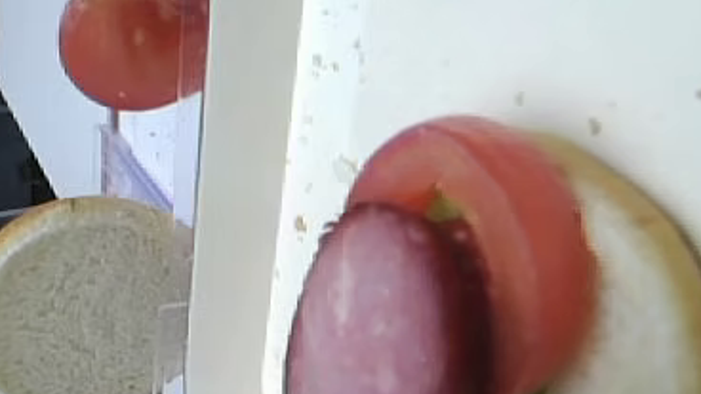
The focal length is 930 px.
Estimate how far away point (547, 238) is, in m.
0.141
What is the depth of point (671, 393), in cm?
13.2
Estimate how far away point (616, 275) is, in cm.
13.8
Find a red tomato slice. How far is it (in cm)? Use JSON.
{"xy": [519, 206], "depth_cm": 14.2}
